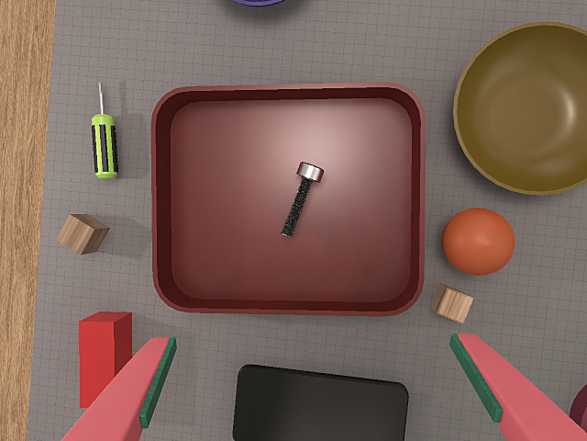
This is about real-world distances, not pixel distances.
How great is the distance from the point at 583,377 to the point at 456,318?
13.5cm

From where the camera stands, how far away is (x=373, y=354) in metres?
0.387

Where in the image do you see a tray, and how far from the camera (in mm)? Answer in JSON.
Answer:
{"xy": [255, 184], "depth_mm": 387}

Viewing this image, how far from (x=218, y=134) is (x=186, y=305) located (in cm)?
15.8

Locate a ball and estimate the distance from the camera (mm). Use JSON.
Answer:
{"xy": [478, 242], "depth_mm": 323}

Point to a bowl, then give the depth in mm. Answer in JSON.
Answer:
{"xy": [526, 108], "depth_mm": 366}

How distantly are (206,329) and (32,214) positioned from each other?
43.38 inches

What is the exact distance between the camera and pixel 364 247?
38.1 cm

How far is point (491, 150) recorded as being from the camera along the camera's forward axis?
1.207ft

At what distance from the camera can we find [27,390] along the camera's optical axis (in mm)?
1263

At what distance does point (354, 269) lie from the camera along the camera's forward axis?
0.383m

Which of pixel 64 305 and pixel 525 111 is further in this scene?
pixel 64 305

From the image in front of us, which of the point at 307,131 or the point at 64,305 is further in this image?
the point at 64,305

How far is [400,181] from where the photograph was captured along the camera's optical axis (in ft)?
1.237

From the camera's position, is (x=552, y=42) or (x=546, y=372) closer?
(x=552, y=42)

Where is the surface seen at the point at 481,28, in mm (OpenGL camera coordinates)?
(167, 171, -370)

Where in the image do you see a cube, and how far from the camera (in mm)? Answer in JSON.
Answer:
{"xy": [83, 233], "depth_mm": 376}

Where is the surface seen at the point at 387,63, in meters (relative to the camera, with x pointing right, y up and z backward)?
(0.085, 0.142, -0.377)

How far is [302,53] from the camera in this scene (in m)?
0.383

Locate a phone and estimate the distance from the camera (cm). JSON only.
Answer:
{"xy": [316, 406], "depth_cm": 38.5}

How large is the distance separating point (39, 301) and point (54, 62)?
0.233m

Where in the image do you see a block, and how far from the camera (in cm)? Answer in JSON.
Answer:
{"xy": [451, 303], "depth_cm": 35.7}

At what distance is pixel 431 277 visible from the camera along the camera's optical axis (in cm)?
38.1
